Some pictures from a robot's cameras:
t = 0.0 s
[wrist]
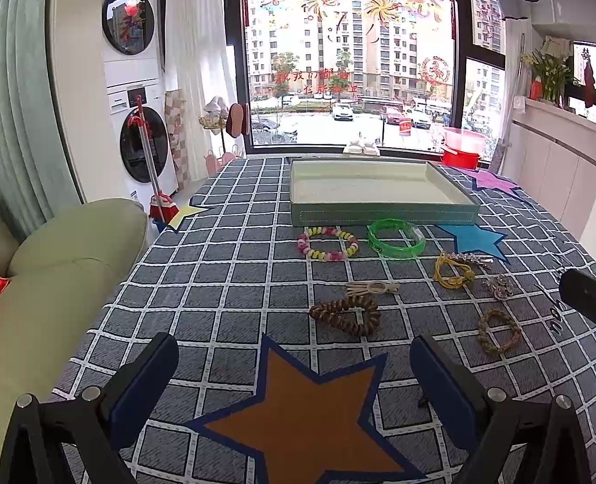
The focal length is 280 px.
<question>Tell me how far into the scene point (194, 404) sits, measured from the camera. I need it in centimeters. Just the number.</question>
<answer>16.6</answer>
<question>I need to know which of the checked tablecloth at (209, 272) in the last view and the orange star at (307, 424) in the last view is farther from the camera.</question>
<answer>checked tablecloth</answer>
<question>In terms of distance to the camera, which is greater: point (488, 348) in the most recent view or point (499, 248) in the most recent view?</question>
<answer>point (499, 248) in the most recent view</answer>
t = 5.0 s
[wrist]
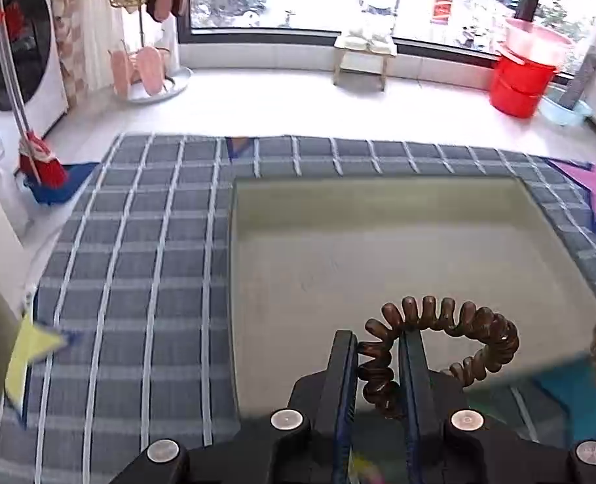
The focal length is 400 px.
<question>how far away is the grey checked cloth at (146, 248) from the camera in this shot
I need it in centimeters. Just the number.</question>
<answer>33.7</answer>
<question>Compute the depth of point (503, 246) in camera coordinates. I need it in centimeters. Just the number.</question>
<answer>34.7</answer>
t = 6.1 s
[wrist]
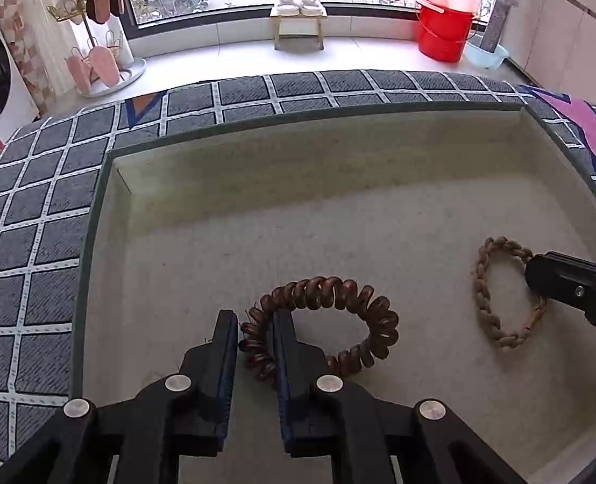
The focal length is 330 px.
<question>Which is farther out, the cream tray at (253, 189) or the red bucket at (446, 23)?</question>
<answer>red bucket</answer>
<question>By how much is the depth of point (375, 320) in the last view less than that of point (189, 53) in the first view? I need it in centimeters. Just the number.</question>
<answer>148.1</answer>
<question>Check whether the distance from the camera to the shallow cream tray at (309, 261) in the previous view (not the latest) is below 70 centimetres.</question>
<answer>yes</answer>
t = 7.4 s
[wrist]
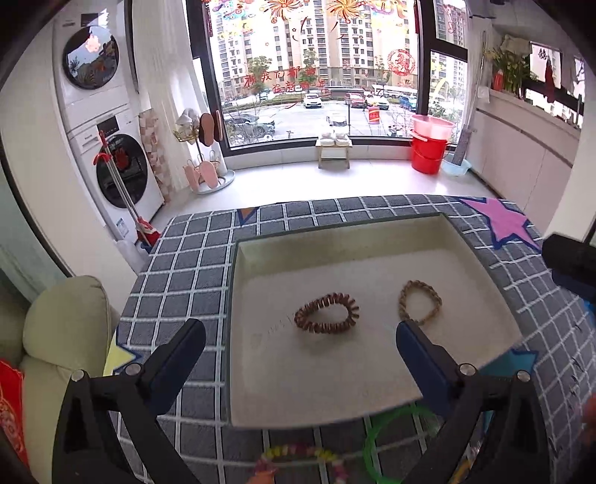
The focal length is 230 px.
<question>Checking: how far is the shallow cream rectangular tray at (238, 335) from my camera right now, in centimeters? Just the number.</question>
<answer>20.5</answer>
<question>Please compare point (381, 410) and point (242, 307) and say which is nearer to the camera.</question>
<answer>point (381, 410)</answer>
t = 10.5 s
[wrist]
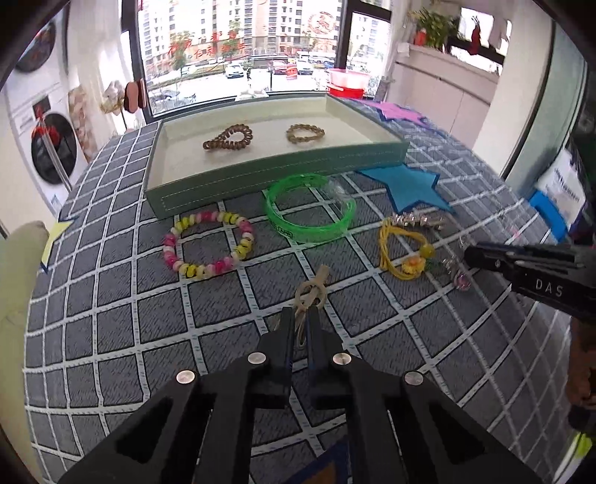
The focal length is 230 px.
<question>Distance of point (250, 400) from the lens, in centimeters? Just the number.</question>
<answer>6.0</answer>
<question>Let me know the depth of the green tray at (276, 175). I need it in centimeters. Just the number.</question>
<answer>20.0</answer>
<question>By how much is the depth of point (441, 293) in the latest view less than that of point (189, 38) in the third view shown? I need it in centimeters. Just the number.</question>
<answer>132.3</answer>
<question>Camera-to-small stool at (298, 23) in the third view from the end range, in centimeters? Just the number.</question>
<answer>140.1</answer>
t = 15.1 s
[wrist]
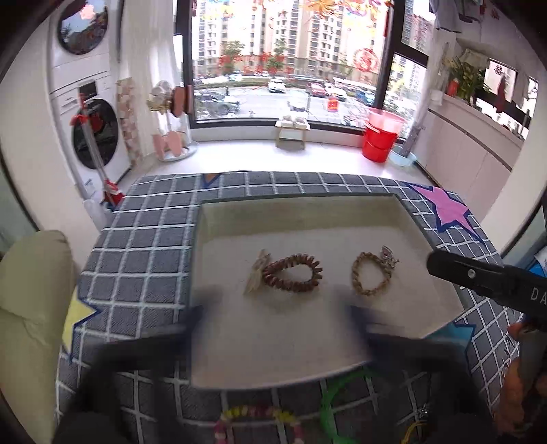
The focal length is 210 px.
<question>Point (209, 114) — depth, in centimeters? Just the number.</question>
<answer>165.7</answer>
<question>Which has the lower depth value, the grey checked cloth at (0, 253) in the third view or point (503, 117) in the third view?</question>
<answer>grey checked cloth at (0, 253) in the third view</answer>
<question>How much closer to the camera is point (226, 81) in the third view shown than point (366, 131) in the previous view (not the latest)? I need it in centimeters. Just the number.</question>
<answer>5.0</answer>
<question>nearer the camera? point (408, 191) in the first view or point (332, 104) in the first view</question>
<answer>point (408, 191) in the first view</answer>
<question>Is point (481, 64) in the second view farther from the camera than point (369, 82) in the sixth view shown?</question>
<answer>yes</answer>
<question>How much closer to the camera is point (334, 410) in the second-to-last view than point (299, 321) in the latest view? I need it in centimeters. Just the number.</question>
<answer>8.1</answer>
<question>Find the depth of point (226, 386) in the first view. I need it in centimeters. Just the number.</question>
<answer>18.2</answer>
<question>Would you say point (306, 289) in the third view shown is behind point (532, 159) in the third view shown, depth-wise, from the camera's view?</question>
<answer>no</answer>
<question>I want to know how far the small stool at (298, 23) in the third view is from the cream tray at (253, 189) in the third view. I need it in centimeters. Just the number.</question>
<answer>162.0</answer>
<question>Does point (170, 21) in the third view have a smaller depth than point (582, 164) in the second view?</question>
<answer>no</answer>
